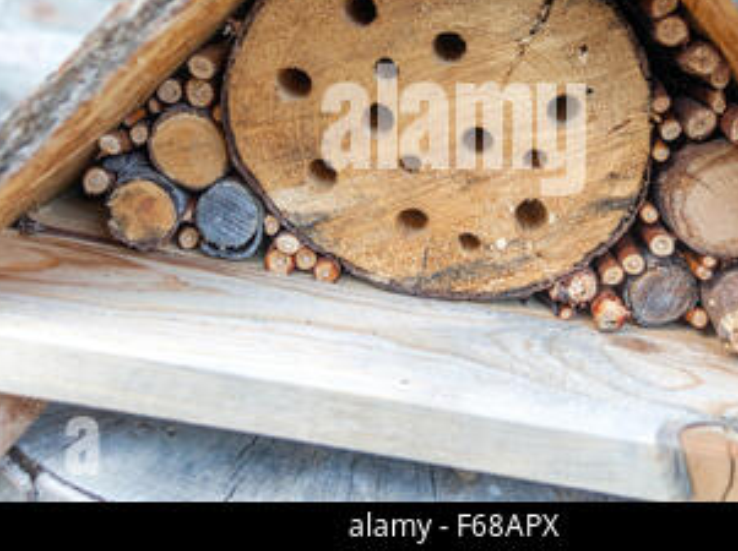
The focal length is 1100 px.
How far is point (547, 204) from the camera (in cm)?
59.8
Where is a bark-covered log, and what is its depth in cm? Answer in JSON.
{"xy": [724, 199], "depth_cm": 57.7}
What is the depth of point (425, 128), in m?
0.590
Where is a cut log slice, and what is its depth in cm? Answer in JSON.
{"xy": [410, 128], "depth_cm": 59.1}
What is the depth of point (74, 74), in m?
0.487
